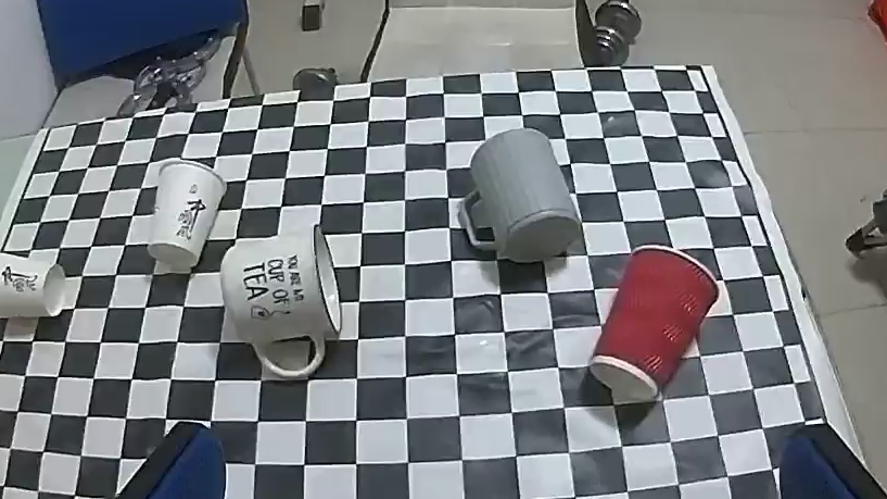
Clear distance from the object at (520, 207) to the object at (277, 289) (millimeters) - 135mm
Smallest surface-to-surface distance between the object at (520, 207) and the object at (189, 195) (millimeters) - 241mm
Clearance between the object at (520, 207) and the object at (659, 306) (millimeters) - 58mm
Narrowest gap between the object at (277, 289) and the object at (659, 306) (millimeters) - 206mm
